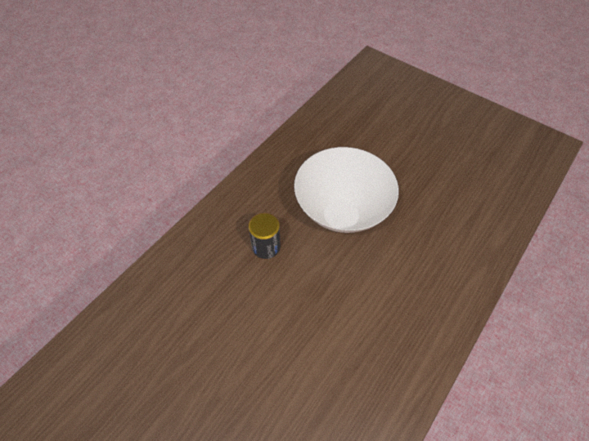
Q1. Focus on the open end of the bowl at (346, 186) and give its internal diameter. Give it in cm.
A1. 25.3

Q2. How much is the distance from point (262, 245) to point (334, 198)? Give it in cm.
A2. 27.3

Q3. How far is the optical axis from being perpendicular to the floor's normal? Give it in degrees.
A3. 57

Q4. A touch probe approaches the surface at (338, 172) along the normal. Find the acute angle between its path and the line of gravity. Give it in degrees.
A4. 57

